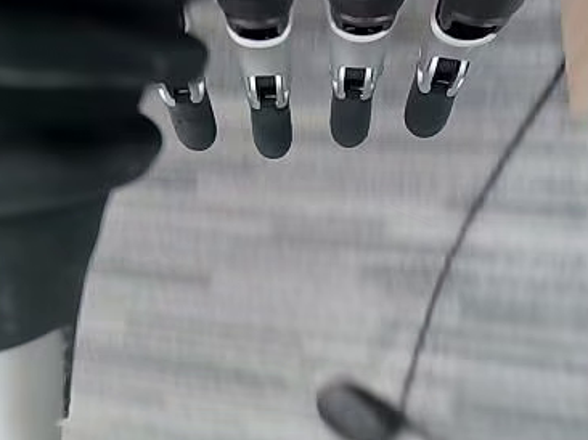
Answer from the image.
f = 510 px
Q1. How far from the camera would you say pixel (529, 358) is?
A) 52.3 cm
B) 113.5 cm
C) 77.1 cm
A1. A) 52.3 cm

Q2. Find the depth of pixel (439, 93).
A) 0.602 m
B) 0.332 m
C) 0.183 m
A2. C) 0.183 m

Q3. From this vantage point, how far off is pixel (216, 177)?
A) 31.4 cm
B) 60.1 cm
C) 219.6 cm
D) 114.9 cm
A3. B) 60.1 cm

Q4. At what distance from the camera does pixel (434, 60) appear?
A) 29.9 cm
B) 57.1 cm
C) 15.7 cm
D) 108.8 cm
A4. C) 15.7 cm

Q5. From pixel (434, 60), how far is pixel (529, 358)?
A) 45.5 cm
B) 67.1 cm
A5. A) 45.5 cm

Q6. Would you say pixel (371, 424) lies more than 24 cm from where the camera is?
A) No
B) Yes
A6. B) Yes

